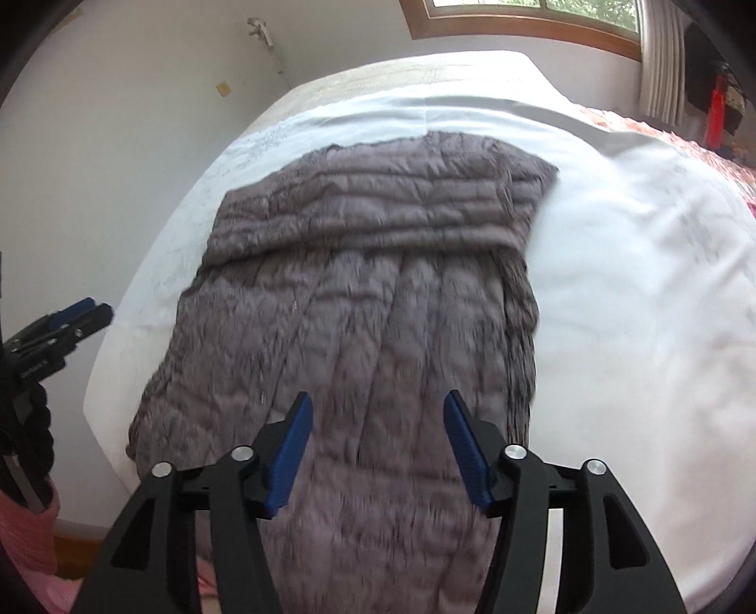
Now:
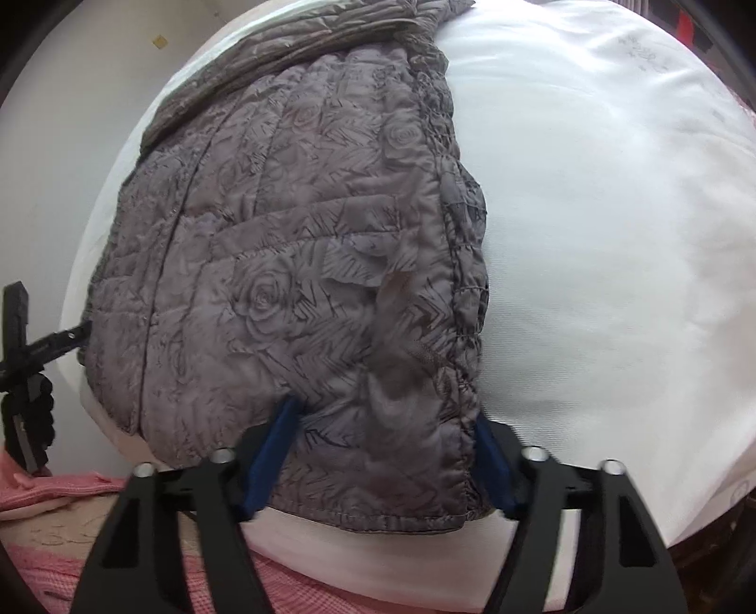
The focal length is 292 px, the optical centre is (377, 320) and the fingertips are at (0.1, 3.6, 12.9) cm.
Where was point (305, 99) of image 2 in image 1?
[407, 345]
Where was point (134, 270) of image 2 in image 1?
[213, 432]
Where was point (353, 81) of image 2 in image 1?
[455, 339]
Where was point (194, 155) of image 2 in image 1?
[279, 338]
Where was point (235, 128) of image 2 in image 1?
[329, 339]
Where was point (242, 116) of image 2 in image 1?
[335, 323]
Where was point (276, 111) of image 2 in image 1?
[374, 342]
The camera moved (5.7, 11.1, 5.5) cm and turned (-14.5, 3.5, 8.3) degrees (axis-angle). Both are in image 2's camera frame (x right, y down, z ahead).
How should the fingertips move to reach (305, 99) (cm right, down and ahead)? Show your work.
In image 1: (407, 345)
Lens distortion: too large to triangulate
Depth ≈ 15.9 cm
Right of the camera ≈ -5.1 cm
Down from the camera ≈ -15.7 cm
Offset = (right, down, depth) - fingertips = (-5.1, -15.7, 15.9) - (0.1, 3.6, 12.9) = (-5.2, -19.3, 3.0) cm
If I closed now, would that point be between the fingertips? no
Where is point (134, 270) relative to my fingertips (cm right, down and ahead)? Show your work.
In image 1: (213, 432)
Lens distortion: too large to triangulate
Depth ≈ 19.1 cm
Right of the camera ≈ -21.7 cm
Down from the camera ≈ -4.5 cm
Offset = (right, down, depth) - fingertips = (-21.7, -4.5, 19.1) - (0.1, 3.6, 12.9) = (-21.8, -8.1, 6.2) cm
If I closed now, would that point be between the fingertips? no
